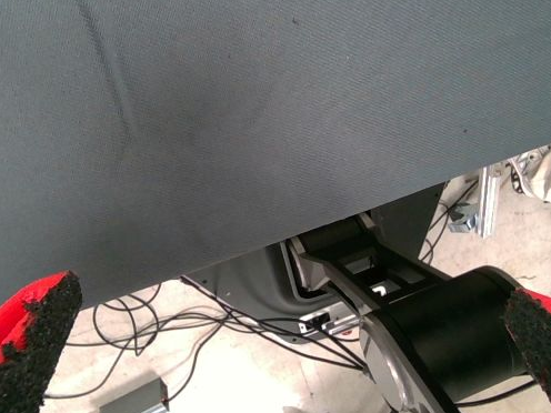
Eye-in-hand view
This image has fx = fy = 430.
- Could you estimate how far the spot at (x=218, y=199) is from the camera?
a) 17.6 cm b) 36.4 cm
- a
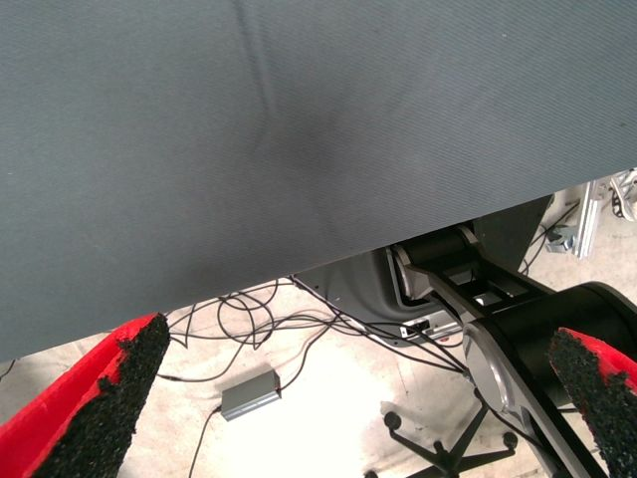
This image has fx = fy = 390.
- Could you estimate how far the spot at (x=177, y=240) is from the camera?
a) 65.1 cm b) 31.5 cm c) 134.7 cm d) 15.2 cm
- d
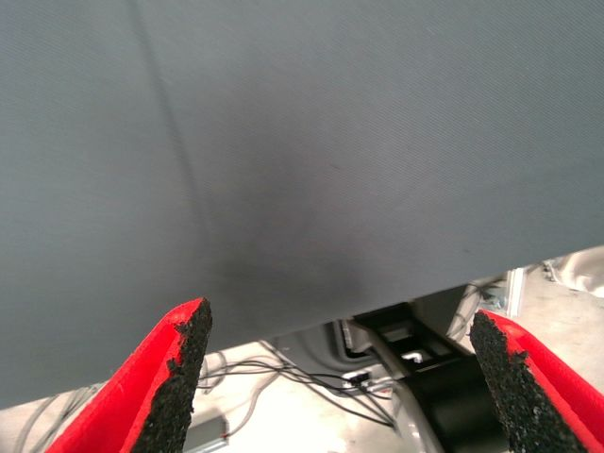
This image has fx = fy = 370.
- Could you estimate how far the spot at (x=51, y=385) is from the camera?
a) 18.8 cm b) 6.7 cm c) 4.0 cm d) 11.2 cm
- a
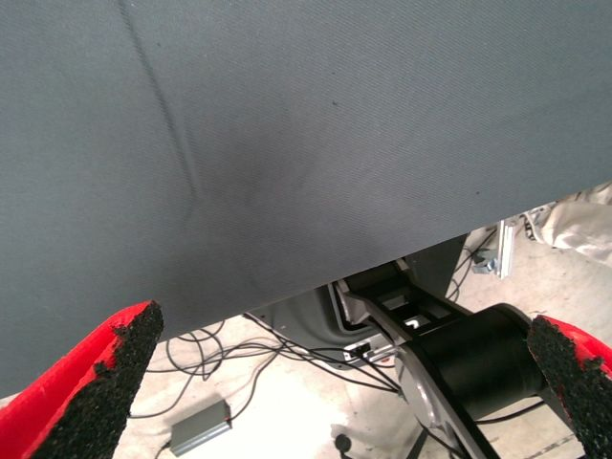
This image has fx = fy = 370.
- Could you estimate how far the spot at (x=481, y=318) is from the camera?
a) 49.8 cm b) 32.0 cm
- a
